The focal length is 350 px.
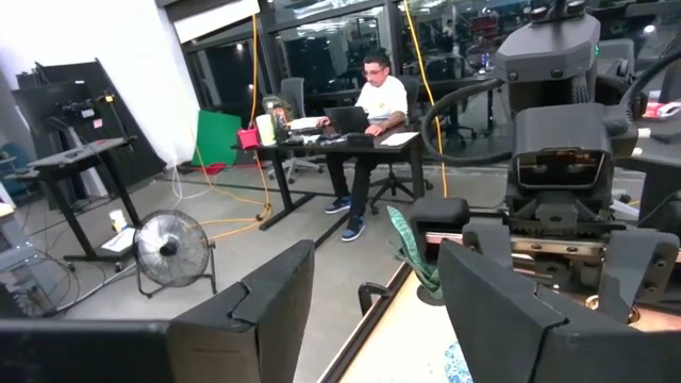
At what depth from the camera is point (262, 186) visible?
160.77 inches

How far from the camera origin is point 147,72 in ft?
14.650

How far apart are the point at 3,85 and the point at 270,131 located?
13.123ft

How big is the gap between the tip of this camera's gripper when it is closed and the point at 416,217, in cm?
16.2

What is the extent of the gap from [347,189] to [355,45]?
5.349 feet

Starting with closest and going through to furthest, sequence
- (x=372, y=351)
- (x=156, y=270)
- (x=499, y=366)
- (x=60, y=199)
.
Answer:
(x=499, y=366) → (x=372, y=351) → (x=156, y=270) → (x=60, y=199)

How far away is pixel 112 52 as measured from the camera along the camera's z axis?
417.5 cm

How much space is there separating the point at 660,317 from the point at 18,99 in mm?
3508

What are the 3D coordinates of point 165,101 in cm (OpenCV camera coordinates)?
(-243.6, -127.7, 467.5)

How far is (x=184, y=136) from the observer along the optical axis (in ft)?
16.190

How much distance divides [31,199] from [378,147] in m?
4.931

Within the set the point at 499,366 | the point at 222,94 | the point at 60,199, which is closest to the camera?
the point at 499,366

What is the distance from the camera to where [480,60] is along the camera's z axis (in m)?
3.444

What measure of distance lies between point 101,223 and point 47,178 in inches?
44.97

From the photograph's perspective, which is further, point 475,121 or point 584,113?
point 475,121

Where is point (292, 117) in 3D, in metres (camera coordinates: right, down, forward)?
(-0.495, -0.743, 3.306)

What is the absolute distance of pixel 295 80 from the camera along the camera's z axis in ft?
11.738

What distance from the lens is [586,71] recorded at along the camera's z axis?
225mm

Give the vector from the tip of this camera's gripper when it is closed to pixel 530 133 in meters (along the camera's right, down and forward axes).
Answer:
(0.108, -0.058, 0.107)

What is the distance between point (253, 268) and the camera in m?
2.576

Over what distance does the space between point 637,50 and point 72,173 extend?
14.148ft

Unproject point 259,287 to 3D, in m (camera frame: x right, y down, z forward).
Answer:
(-0.018, 0.019, 0.071)

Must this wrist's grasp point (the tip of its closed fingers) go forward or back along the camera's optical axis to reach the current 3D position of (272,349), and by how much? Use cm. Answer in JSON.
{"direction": "back", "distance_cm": 4.2}

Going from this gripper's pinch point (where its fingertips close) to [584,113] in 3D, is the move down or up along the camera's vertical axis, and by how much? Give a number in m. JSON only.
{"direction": "up", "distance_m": 0.069}

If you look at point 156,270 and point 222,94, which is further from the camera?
point 222,94

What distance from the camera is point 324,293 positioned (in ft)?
7.194

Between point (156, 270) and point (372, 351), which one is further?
point (156, 270)
